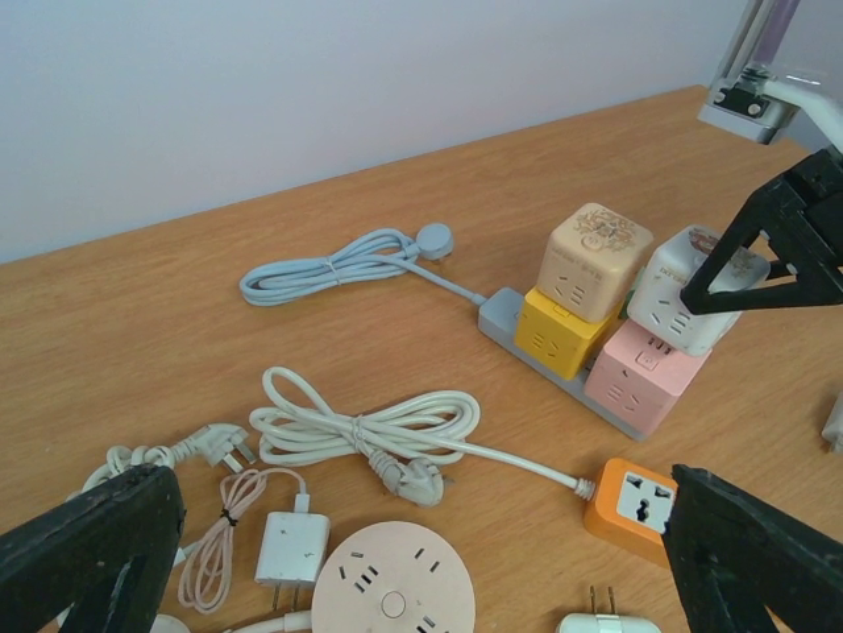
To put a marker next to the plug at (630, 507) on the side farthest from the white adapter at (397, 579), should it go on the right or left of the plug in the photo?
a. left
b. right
b
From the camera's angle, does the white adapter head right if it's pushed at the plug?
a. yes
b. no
a
